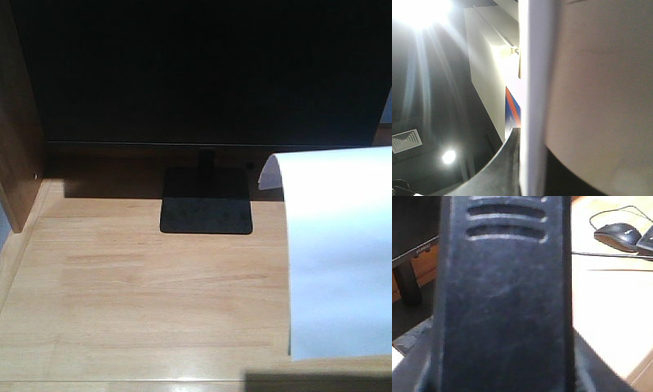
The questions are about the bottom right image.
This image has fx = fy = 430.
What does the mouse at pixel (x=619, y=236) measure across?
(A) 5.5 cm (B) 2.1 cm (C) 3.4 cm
A
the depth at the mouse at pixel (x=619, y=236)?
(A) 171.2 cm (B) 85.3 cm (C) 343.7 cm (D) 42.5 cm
B
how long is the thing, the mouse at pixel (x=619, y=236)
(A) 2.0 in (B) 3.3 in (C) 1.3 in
B
